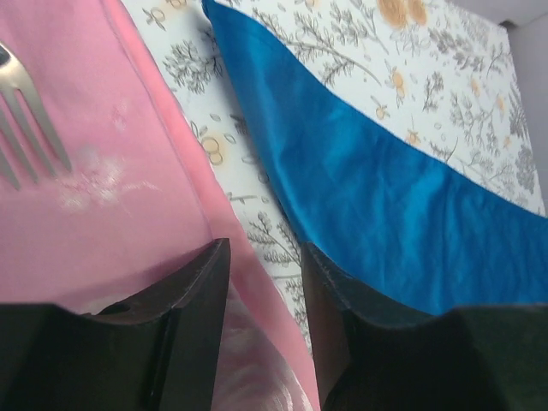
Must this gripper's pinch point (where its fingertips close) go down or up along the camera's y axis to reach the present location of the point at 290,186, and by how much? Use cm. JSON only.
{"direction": "up", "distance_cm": 3.0}

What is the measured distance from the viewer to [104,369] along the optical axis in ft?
0.15

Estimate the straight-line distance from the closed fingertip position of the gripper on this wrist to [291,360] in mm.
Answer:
53

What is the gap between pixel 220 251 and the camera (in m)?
0.13

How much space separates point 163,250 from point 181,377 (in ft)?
0.22

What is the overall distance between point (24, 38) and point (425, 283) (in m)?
0.26

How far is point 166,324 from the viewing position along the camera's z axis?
6.1cm

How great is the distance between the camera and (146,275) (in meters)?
0.13

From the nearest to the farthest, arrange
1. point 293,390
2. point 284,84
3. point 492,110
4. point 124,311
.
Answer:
1. point 124,311
2. point 293,390
3. point 284,84
4. point 492,110

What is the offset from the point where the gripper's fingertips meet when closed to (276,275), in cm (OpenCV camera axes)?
(0.6, 1.6, 2.0)

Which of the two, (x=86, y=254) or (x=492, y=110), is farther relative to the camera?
(x=492, y=110)

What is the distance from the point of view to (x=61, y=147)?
0.383 ft

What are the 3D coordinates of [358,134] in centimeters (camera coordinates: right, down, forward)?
(5.7, -4.6, 20.9)

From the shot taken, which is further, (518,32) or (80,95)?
(518,32)

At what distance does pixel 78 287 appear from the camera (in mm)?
114

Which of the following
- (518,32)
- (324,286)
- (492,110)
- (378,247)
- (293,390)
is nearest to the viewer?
(324,286)

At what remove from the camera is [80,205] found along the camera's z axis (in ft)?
0.39

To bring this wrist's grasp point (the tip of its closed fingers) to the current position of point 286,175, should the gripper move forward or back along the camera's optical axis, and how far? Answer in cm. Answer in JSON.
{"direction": "forward", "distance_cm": 2.3}

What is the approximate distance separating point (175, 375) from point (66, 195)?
8.1cm

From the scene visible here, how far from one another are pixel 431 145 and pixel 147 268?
9.58 inches

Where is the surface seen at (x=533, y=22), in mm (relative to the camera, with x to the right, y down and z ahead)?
(349, -244, 438)

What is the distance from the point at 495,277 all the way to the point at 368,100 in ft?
0.67

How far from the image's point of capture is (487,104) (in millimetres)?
351

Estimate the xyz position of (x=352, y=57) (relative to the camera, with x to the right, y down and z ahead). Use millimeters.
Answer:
(59, -104, 231)

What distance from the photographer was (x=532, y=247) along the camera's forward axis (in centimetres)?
35.6

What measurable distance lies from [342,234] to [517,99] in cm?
36.7

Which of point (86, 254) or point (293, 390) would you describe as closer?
point (86, 254)
